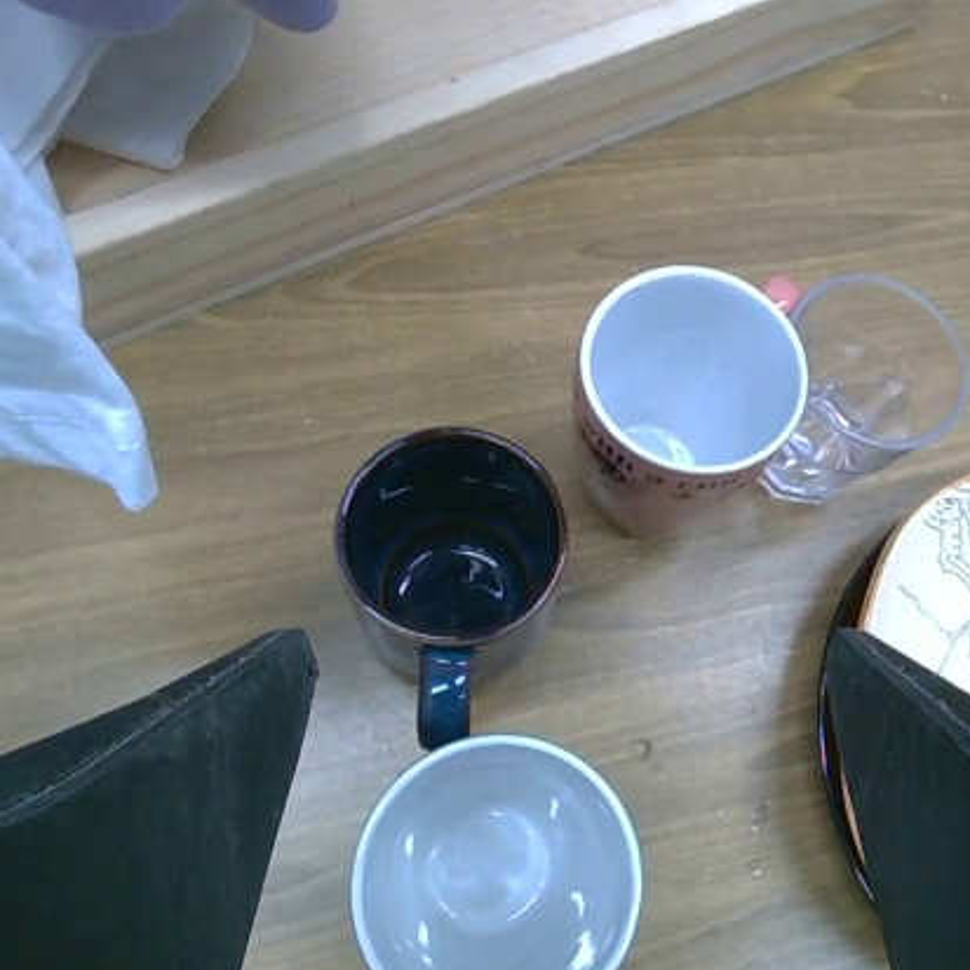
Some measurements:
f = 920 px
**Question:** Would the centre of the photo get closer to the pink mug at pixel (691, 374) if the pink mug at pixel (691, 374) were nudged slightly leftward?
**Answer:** yes

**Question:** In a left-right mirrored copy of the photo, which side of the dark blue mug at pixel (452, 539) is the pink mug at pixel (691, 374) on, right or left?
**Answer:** left

